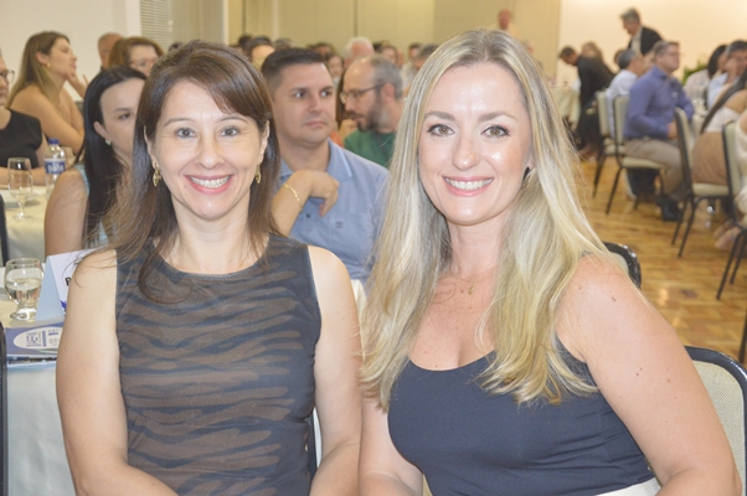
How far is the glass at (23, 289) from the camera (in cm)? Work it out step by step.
Opposite edges: (23, 257), (23, 320)
Actual size: about 12.9 cm
Size in the image = 320 - 257 = 63 px
Focal length: about 1080 px
Distance from the camera = focal length * actual size / size in the image = 1080 * 12.9 / 63 = 221.1 cm
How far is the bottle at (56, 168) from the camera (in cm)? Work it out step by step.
Opposite edges: (49, 138), (49, 196)
Actual size: about 19.7 cm
Size in the image = 196 - 138 = 58 px
Distance from the camera = focal length * actual size / size in the image = 1080 * 19.7 / 58 = 366.8 cm
